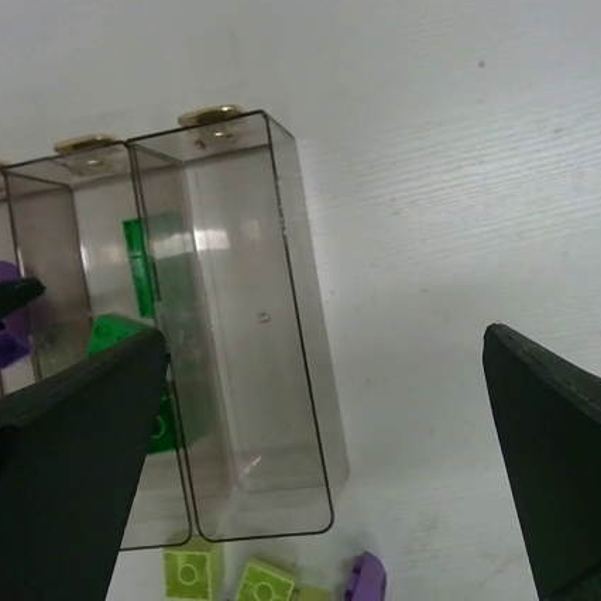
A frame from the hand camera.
Q: If a finger tracing straight across the picture must touch the purple lego @ column 360, row 580 before the yellow-green lego @ column 193, row 566, does it start from the right or left?
A: right
Q: If I flick the yellow-green lego @ column 193, row 566 sideways toward whichever left-or-right border of the image is closest, does it go right or left?
A: left
